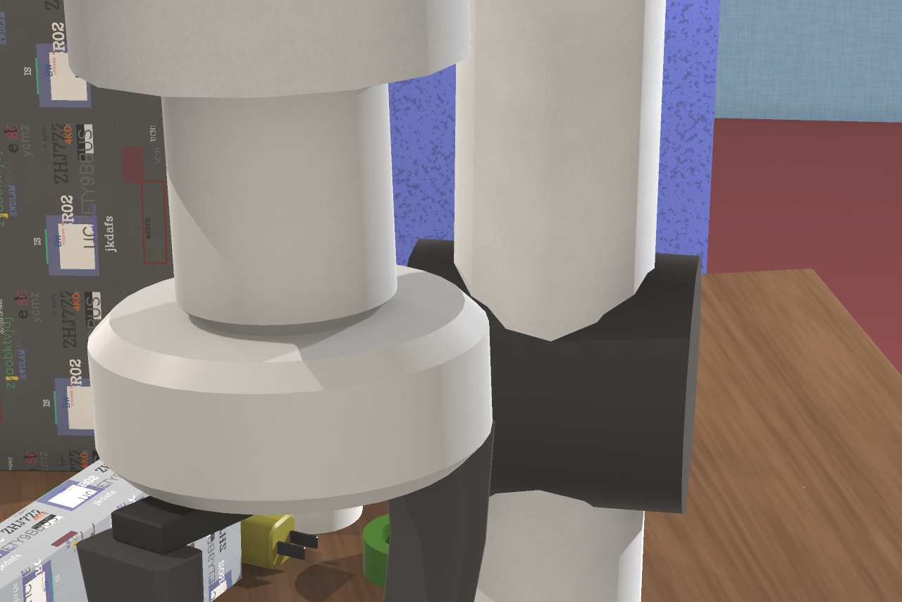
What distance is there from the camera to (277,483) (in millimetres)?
449

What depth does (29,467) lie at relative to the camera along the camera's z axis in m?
1.31

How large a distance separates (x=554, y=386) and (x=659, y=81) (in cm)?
11.5

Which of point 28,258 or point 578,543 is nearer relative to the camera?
point 578,543

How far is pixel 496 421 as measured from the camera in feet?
2.95

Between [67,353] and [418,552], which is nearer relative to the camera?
[418,552]

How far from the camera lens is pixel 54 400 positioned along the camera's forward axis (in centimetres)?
129.2

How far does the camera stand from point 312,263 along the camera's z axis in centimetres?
45.7

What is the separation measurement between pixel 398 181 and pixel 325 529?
61.6cm

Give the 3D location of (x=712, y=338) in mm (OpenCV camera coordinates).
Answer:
(155, 22, 1483)

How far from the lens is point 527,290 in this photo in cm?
89.1

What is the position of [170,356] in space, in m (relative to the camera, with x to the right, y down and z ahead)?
(-0.051, 0.010, 0.453)

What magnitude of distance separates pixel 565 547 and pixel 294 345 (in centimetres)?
48.4

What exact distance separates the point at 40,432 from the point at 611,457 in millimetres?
484

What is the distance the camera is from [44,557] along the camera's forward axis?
3.436 ft

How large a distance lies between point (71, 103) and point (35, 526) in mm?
251

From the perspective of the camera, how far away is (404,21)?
1.434ft

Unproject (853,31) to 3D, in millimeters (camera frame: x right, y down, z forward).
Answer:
(664, -446, 4131)

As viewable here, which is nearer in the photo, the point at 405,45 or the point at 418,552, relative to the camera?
the point at 405,45

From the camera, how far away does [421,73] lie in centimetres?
44.2

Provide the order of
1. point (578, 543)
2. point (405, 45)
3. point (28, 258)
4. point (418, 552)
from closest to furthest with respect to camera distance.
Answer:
point (405, 45), point (418, 552), point (578, 543), point (28, 258)

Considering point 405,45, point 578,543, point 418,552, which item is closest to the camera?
point 405,45

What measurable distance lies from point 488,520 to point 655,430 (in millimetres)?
81
